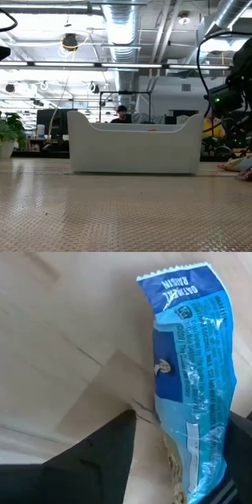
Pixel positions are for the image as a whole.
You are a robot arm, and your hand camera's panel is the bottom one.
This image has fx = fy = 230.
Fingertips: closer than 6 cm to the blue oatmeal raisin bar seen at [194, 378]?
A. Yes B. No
A
